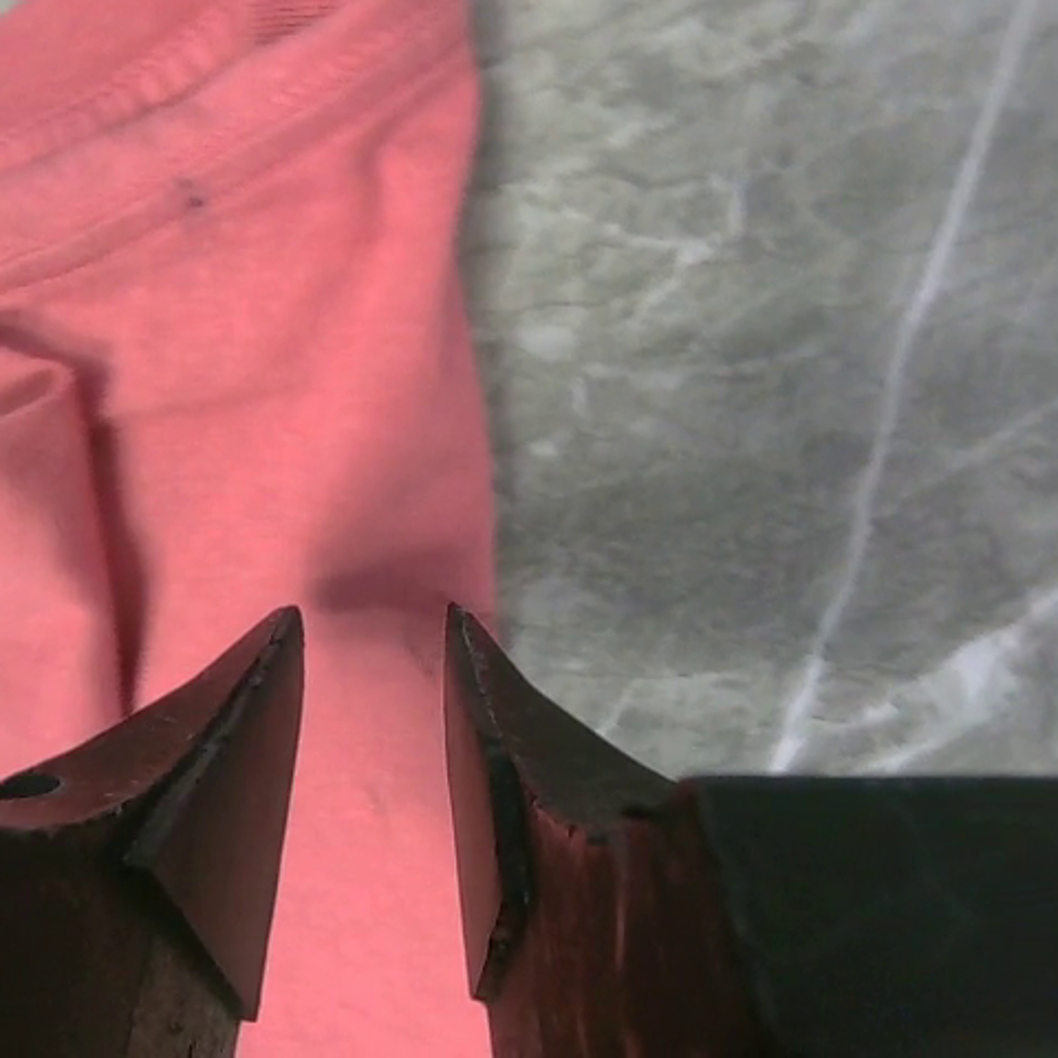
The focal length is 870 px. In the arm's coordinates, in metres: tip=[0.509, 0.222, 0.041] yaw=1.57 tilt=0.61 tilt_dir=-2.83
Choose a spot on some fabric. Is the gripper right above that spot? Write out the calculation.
Fabric: pixel (78, 369)
Where the gripper would land: (387, 604)
Error right in the image ≈ -0.055 m
Error up in the image ≈ 0.043 m
Image right, in the arm's axes = (cos(yaw), sin(yaw)) = (cos(1.57), sin(1.57)) = (0.001, 1.000)
Image up, in the arm's axes = (-sin(yaw), cos(yaw)) = (-1.000, 0.001)
Move = error right × image right + error up × image up = -0.055 × (0.001, 1.000) + 0.043 × (-1.000, 0.001) = (-0.043, -0.055) m
Goal = tip + move = (0.509, 0.222) + (-0.043, -0.055) = (0.466, 0.167) m
Distance to move = √((-0.043)² + (-0.055)²) = 0.070 m
Lined up (within 0.02 m)? 0.070 ≥ 0.02, so no
